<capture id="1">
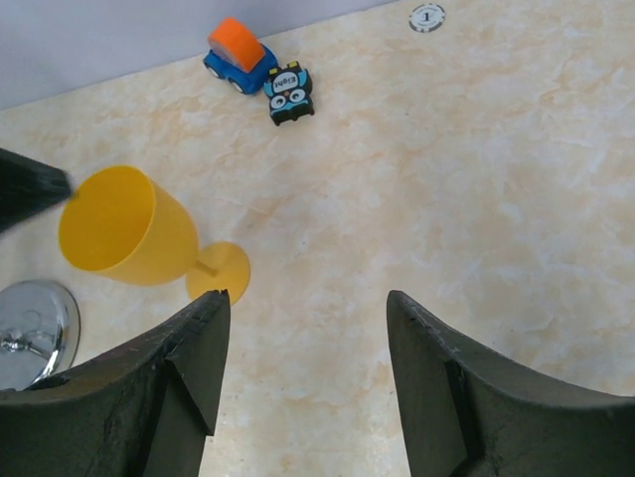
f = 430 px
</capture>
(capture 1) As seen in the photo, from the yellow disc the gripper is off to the right.
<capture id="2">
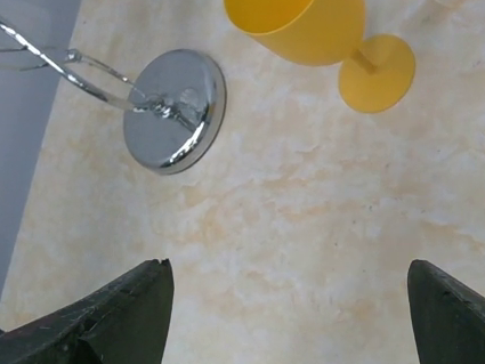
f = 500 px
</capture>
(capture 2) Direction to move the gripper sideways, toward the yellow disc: right.
